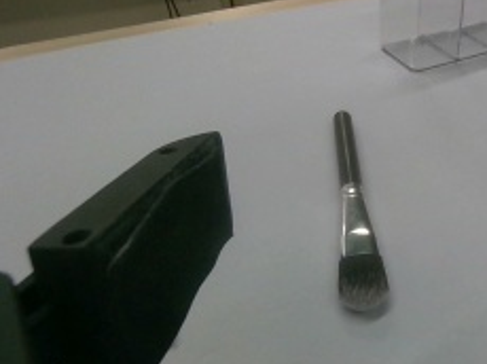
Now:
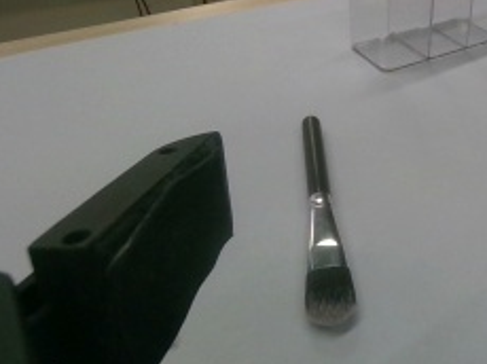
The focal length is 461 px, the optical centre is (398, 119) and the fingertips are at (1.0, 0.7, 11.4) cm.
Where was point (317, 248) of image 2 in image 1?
[350, 235]
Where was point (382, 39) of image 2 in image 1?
[411, 40]
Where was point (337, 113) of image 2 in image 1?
[367, 110]
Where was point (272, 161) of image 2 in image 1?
[302, 154]
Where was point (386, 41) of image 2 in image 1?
[416, 42]
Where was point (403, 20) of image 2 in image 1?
[433, 22]
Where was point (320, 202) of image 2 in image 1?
[352, 192]
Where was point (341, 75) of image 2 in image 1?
[371, 74]
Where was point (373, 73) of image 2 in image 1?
[403, 72]
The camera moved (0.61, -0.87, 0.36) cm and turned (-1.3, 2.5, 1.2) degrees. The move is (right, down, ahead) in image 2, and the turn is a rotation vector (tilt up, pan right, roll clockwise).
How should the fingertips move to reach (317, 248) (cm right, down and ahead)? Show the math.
Same point in image 1: (350, 235)
Lens distortion: small
Corrected for the turn = (350, 235) rotated by (1.3, -2.5, -1.2) degrees = (332, 226)
Shift in y = 226 − 248 = -22 px
Pixels from centre = 226 − 119 = 107 px
Depth = (focal length × move down − pixels from centre × move ahead) / shift = (461 × (-0.87) − 107 × 0.36) / (-22) = (-401.07 − 38.52) / (-22) = -439.59 / (-22) = 20.0 cm
Right of the camera = (x − centre x) × depth / focal length = (317 − 398) × 20.0 / 461 = -3.5 cm
Down from the camera = (y − centre y) × depth / focal length = (248 − 119) × 20.0 / 461 = 5.6 cm
Offset = (right, down, depth) − fingertips = (-3.5, 5.6, 20.0) − (1.0, 0.7, 11.4) = (-4.5, 4.9, 8.6) cm
Between the fingers? no
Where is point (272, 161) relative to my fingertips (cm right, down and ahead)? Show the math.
Same point in image 1: (302, 154)
Lens distortion: small
Corrected for the turn = (302, 154) rotated by (1.3, -2.5, -1.2) degrees = (282, 146)
Shift in y = 146 − 161 = -15 px
Pixels from centre = 146 − 119 = 27 px
Depth = (focal length × move down − pixels from centre × move ahead) / shift = (461 × (-0.87) − 27 × 0.36) / (-15) = (-401.07 − 9.72) / (-15) = -410.79 / (-15) = 27.4 cm
Right of the camera = (x − centre x) × depth / focal length = (272 − 398) × 27.4 / 461 = -7.5 cm
Down from the camera = (y − centre y) × depth / focal length = (161 − 119) × 27.4 / 461 = 2.5 cm
Offset = (right, down, depth) − fingertips = (-7.5, 2.5, 27.4) − (1.0, 0.7, 11.4) = (-8.5, 1.8, 16.0) cm
Between the fingers? no
